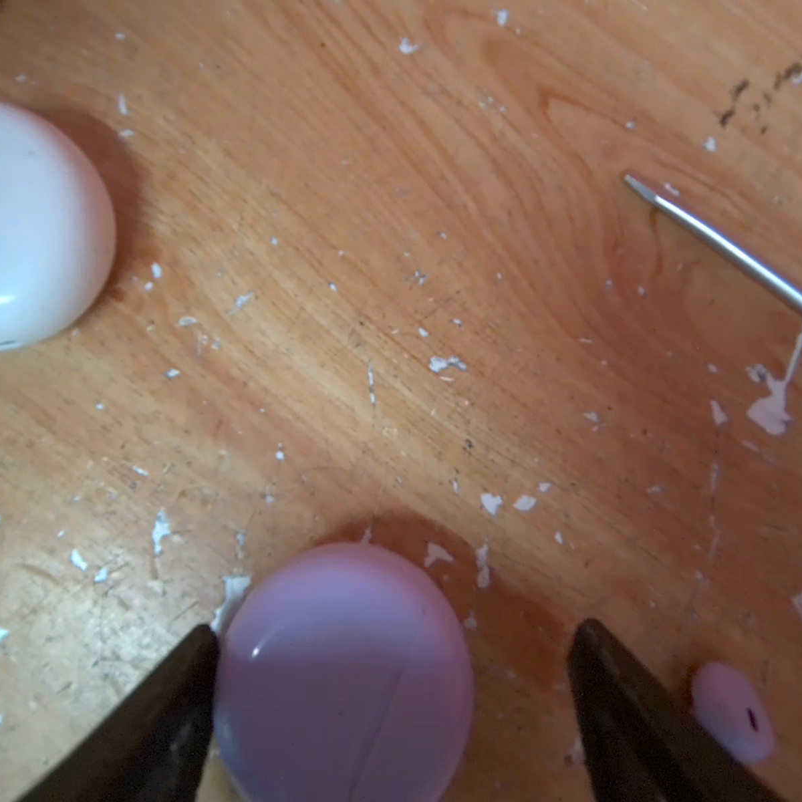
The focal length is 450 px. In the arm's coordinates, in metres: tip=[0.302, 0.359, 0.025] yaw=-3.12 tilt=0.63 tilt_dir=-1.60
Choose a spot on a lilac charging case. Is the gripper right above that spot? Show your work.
Lilac charging case: at (341, 674)
Spot straight below the gripper: (393, 644)
Error right in the picture ≈ -0.010 m
Error up in the picture ≈ -0.001 m
Picture right, in the arm's axes = (cos(yaw), sin(yaw)) = (cos(-3.12), sin(-3.12)) = (-1.000, -0.022)
Picture up, in the arm's axes = (-sin(yaw), cos(yaw)) = (0.022, -1.000)
Move = error right × picture right + error up × picture up = -0.010 × (-1.000, -0.022) + (-0.001) × (0.022, -1.000) = (0.010, 0.001) m
Target = tip + move = (0.302, 0.359) + (0.010, 0.001) = (0.312, 0.360) m
Length of the move = √(0.010² + 0.001²) = 0.010 m
Lined up (within 0.02 m)? 0.010 < 0.02, so yes
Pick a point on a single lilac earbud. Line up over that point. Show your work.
Single lilac earbud: at (734, 712)
Spot straight below the gripper: (393, 644)
Error right in the picture ≈ 0.072 m
Error up in the picture ≈ -0.015 m
Picture right, in the arm's axes = (cos(yaw), sin(yaw)) = (cos(-3.12), sin(-3.12)) = (-1.000, -0.022)
Picture up, in the arm's axes = (-sin(yaw), cos(yaw)) = (0.022, -1.000)
Move = error right × picture right + error up × picture up = 0.072 × (-1.000, -0.022) + (-0.015) × (0.022, -1.000) = (-0.072, 0.013) m
Target = tip + move = (0.302, 0.359) + (-0.072, 0.013) = (0.230, 0.372) m
Length of the move = √((-0.072)² + 0.013²) = 0.073 m
Already lined up (within 0.02 m)? 0.073 ≥ 0.02, so no
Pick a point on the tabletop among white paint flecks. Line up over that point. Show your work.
Tabletop among white paint flecks: at (768, 412)
Spot straight below the gripper: (393, 644)
Error right in the picture ≈ 0.096 m
Error up in the picture ≈ 0.046 m
Picture right, in the arm's axes = (cos(yaw), sin(yaw)) = (cos(-3.12), sin(-3.12)) = (-1.000, -0.022)
Picture up, in the arm's axes = (-sin(yaw), cos(yaw)) = (0.022, -1.000)
Move = error right × picture right + error up × picture up = 0.096 × (-1.000, -0.022) + 0.046 × (0.022, -1.000) = (-0.095, -0.048) m
Target = tip + move = (0.302, 0.359) + (-0.095, -0.048) = (0.207, 0.311) m
Length of the move = √((-0.095)² + (-0.048)²) = 0.106 m
Already lined up (within 0.02 m)? 0.106 ≥ 0.02, so no
